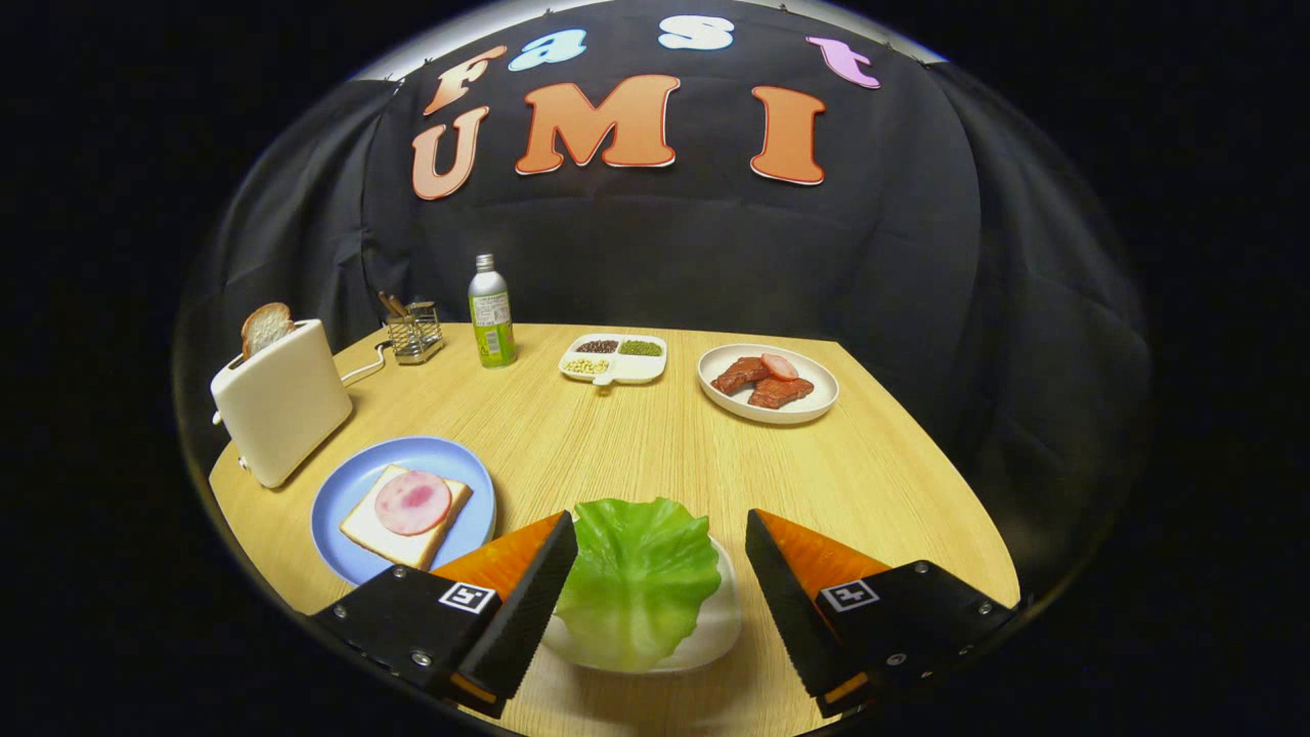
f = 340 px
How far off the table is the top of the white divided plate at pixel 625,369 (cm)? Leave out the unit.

1.8

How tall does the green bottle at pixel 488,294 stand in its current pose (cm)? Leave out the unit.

18.4

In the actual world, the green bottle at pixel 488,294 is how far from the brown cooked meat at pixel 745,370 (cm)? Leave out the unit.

39.6

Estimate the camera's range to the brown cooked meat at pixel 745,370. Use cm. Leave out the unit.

45.4

